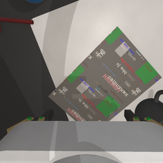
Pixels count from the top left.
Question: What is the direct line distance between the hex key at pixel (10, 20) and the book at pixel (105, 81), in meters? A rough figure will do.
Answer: 0.26 m

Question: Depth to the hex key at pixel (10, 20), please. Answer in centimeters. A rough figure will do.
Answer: 26 cm

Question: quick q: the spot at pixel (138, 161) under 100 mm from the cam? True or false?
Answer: true

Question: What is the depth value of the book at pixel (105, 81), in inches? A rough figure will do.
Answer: 11 in

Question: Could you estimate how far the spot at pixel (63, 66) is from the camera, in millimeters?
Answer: 284 mm

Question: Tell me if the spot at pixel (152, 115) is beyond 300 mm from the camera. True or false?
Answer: false

